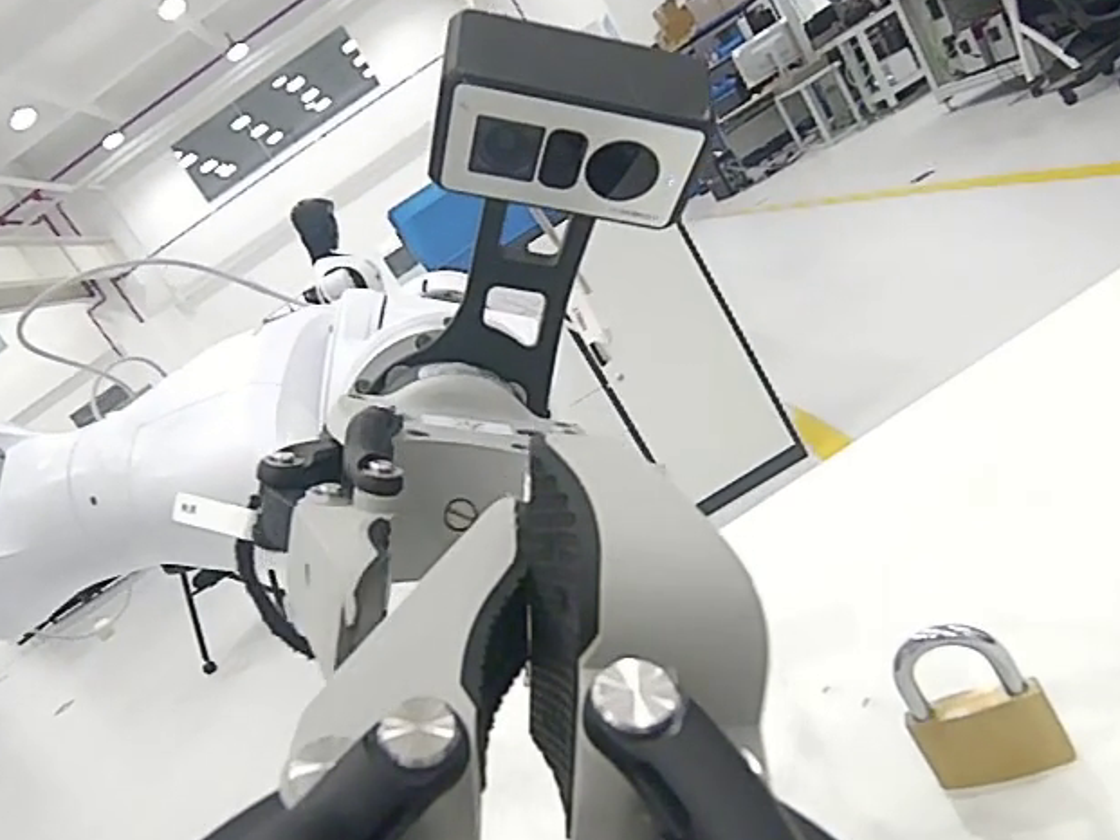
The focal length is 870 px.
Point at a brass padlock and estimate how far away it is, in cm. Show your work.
Position in the image: (978, 736)
Edge pixels: (915, 739), (1026, 680)
Size in the image = sqrt((1026 - 915)^2 + (739 - 680)^2) = 126 px
Real size ≈ 3.9 cm
Depth = focal length * real size / size in the image = 870 * 3.9 / 126 = 26.9 cm
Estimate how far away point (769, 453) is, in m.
2.181
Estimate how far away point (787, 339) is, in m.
3.251
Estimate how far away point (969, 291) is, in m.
2.641
